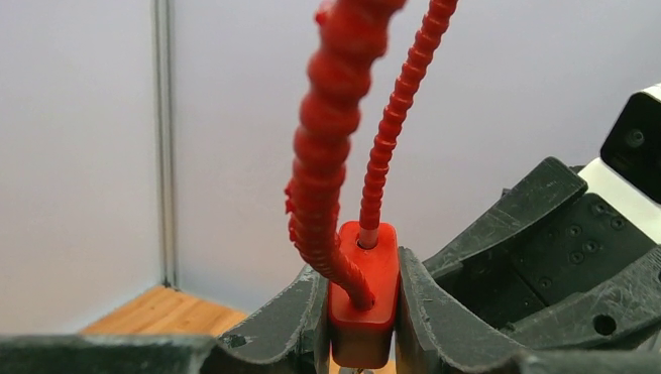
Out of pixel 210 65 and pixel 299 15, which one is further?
pixel 210 65

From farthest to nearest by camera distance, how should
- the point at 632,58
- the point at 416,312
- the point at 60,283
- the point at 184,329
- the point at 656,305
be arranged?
1. the point at 184,329
2. the point at 60,283
3. the point at 632,58
4. the point at 656,305
5. the point at 416,312

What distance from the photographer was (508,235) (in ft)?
0.58

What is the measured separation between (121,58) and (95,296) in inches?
18.81

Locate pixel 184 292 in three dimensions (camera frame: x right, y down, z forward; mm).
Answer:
(-362, 265, 1112)

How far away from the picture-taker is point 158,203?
3.415 feet

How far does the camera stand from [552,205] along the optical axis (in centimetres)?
18.0

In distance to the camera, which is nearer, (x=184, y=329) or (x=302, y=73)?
(x=302, y=73)

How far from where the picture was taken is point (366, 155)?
836 millimetres

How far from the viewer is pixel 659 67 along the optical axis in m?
0.61

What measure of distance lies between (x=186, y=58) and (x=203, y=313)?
0.54 metres

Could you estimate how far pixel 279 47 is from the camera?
855 mm

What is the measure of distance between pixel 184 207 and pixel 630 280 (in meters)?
1.00

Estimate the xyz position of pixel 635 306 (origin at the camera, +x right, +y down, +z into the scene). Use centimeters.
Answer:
(11.1, 4.4, 14.6)

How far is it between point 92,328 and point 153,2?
66.2 cm

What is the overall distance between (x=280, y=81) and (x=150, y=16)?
29.9 centimetres

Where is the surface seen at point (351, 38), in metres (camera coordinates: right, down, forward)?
(0.002, -0.015, 0.046)

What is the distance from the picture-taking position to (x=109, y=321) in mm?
920

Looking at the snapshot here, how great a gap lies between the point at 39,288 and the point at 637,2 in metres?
1.08

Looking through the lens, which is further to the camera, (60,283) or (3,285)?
(60,283)

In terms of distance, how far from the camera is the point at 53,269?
832 millimetres

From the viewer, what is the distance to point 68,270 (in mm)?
858

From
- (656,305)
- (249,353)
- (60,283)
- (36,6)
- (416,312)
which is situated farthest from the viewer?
(60,283)
